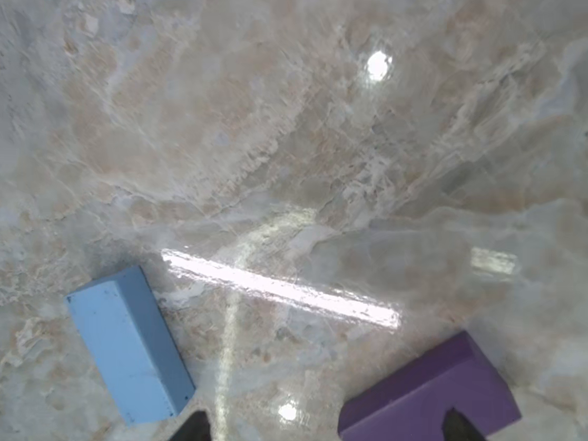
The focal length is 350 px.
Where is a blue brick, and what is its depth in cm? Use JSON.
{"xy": [133, 344], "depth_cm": 14.5}
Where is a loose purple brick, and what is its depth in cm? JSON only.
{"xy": [424, 404], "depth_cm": 12.9}
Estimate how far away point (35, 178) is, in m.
0.15
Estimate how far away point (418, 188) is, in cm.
12.4
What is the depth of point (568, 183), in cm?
11.6
